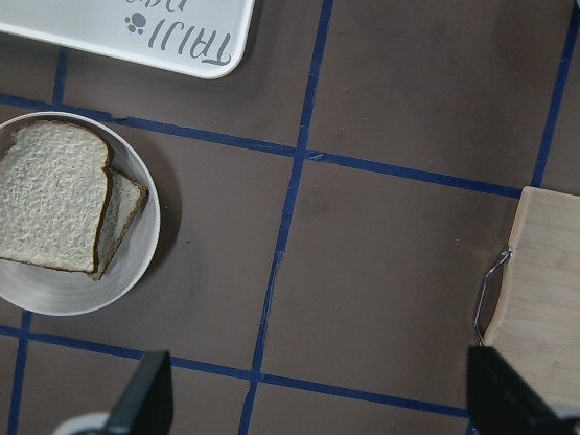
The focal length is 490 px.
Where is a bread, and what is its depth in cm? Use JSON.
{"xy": [49, 188], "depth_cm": 45.5}
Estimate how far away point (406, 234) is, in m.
0.494
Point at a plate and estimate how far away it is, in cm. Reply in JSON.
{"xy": [44, 291], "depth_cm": 49.6}
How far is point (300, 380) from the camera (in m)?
0.514
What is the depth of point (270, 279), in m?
0.501
